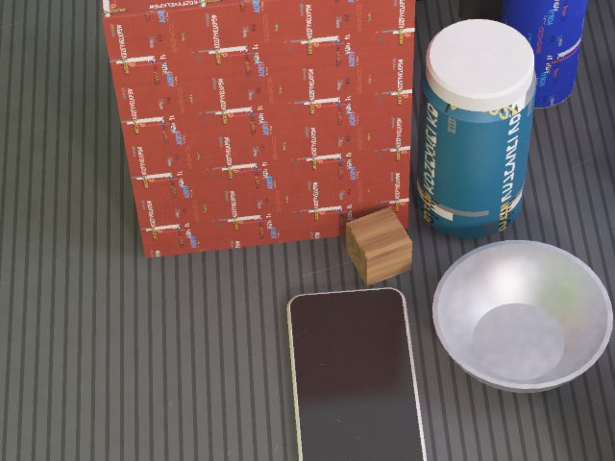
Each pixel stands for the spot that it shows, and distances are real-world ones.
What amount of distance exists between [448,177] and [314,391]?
0.502 ft

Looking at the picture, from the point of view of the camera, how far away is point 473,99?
37.19 inches

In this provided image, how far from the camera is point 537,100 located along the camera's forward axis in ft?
3.624

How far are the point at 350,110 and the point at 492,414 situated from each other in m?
0.197

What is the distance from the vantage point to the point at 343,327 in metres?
1.006

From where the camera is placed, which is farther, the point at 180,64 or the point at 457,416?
the point at 457,416

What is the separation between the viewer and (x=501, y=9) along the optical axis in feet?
3.682

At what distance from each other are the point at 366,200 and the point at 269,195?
0.062 metres

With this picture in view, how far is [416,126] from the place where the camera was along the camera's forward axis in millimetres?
1110

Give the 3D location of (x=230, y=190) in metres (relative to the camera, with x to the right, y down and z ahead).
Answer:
(-0.047, -0.024, 1.006)

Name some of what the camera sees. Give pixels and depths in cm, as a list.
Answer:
- cube [379, 246]: 101.3 cm
- jar [475, 128]: 96.0 cm

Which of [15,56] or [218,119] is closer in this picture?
[218,119]

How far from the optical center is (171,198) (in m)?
1.005

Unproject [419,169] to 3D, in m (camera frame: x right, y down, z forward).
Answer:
(0.070, -0.038, 1.032)

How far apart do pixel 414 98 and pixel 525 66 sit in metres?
0.179

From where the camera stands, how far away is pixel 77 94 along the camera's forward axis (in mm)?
1136

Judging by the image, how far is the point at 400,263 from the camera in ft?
3.373

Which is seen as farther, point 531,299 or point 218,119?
point 531,299
